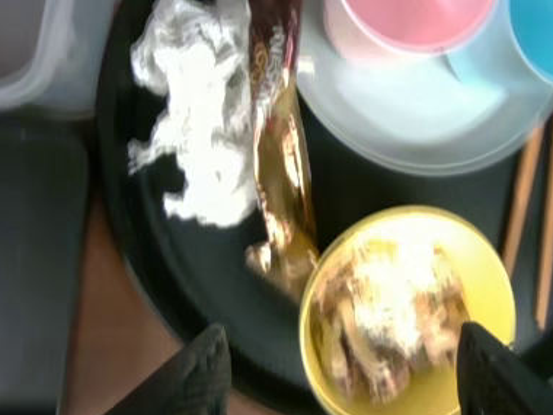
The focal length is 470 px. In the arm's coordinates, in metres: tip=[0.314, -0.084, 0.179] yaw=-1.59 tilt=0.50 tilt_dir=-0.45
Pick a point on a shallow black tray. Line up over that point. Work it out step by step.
Shallow black tray: at (203, 289)
Going straight down, the gripper lands at: (279, 242)
Gap right in the picture ~ -0.041 m
Gap up in the picture ~ -0.029 m
Picture right, in the arm's axes = (cos(yaw), sin(yaw)) = (cos(-1.59), sin(-1.59)) = (-0.019, -1.000)
Picture up, in the arm's axes = (-sin(yaw), cos(yaw)) = (1.000, -0.019)
Move = gap right * picture right + gap up * picture up = -0.041 * (-0.019, -1.000) + (-0.029) * (1.000, -0.019) = (-0.028, 0.042) m
Goal = tip + move = (0.314, -0.084) + (-0.028, 0.042) = (0.286, -0.042) m
Length of the move = sqrt((-0.028)**2 + 0.042**2) = 0.050 m
Already lined up (within 0.02 m)? 0.050 >= 0.02, so no
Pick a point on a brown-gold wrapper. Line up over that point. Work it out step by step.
Brown-gold wrapper: at (283, 258)
Going straight down, the gripper lands at: (279, 242)
Gap right in the picture ~ 0.002 m
Gap up in the picture ~ -0.009 m
Picture right, in the arm's axes = (cos(yaw), sin(yaw)) = (cos(-1.59), sin(-1.59)) = (-0.019, -1.000)
Picture up, in the arm's axes = (-sin(yaw), cos(yaw)) = (1.000, -0.019)
Move = gap right * picture right + gap up * picture up = 0.002 * (-0.019, -1.000) + (-0.009) * (1.000, -0.019) = (-0.009, -0.002) m
Goal = tip + move = (0.314, -0.084) + (-0.009, -0.002) = (0.305, -0.086) m
Length of the move = sqrt((-0.009)**2 + (-0.002)**2) = 0.009 m
Already lined up (within 0.02 m)? 0.009 < 0.02, so yes
